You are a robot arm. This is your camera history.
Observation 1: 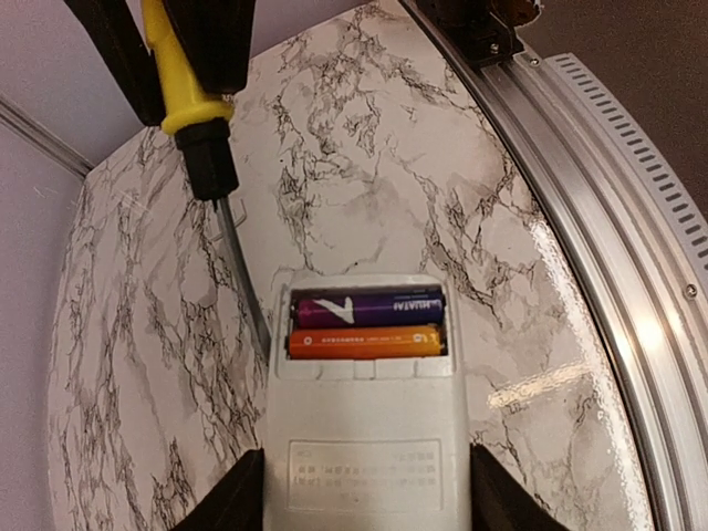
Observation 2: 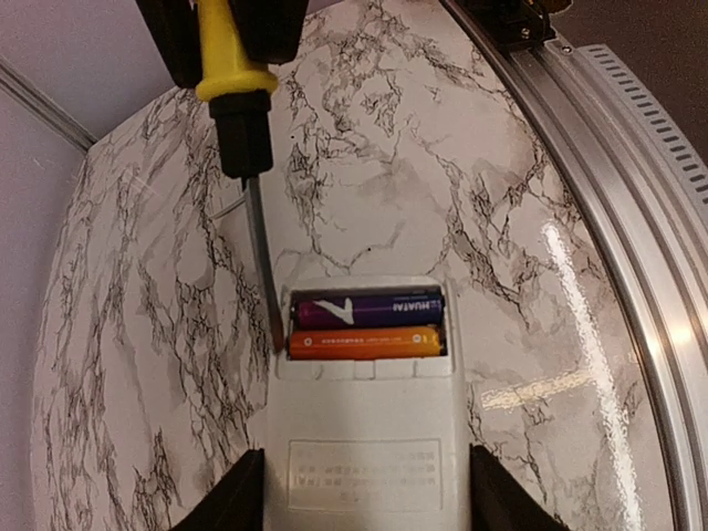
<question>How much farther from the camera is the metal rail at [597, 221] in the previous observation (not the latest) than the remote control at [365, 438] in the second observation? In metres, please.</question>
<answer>0.166 metres.</answer>
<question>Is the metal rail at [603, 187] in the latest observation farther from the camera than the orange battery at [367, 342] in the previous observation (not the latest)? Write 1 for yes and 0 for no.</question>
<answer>1</answer>
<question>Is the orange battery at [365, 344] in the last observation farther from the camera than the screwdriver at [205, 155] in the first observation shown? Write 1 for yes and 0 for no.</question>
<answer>1</answer>
